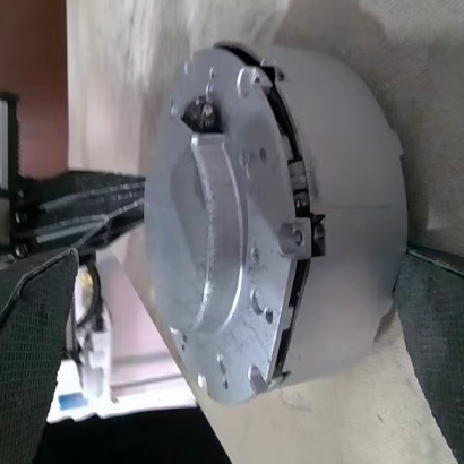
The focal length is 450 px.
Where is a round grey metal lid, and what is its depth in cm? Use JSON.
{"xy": [226, 238], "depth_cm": 9.7}
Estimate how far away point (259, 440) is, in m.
0.157
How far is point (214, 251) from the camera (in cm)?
9.7
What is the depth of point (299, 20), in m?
0.124
